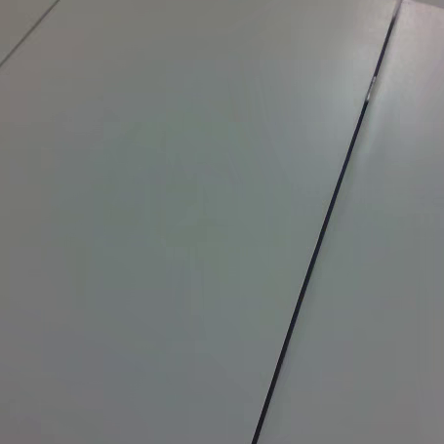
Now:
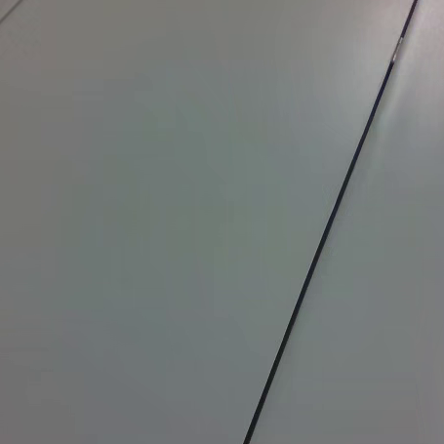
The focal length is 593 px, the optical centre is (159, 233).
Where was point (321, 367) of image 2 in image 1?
[310, 398]
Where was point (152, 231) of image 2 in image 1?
[145, 272]
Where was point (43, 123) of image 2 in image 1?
[37, 170]
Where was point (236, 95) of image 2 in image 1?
[220, 136]
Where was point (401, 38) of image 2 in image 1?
[374, 77]
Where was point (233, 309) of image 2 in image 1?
[225, 345]
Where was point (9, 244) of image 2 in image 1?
[8, 289]
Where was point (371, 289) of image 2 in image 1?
[354, 321]
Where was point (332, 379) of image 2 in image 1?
[321, 409]
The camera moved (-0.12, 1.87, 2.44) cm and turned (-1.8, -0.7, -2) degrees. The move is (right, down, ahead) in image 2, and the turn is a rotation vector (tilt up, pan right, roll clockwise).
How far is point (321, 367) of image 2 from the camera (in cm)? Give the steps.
In image 1: (310, 398)
Lens distortion: small
Corrected for the turn = (310, 398) rotated by (1.8, 0.7, 2) degrees = (311, 384)
Parallax in y = 384 - 367 = 17 px
Pixels from centre = 384 - 233 = 151 px
Depth = (focal length * move down - pixels from centre * move ahead) / parallax = (593 * 1.87 - 151 * 2.44) / 17 = (1108.91 - 368.44) / 17 = 740.47 / 17 = 43.6 cm
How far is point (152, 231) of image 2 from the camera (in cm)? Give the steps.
In image 1: (145, 272)
Lens distortion: small
Corrected for the turn = (145, 272) rotated by (1.8, 0.7, 2) degrees = (151, 253)
Parallax in y = 253 - 231 = 22 px
Pixels from centre = 253 - 233 = 20 px
Depth = (focal length * move down - pixels from centre * move ahead) / parallax = (593 * 1.87 - 20 * 2.44) / 22 = (1108.91 - 48.8) / 22 = 1060.11 / 22 = 48.2 cm
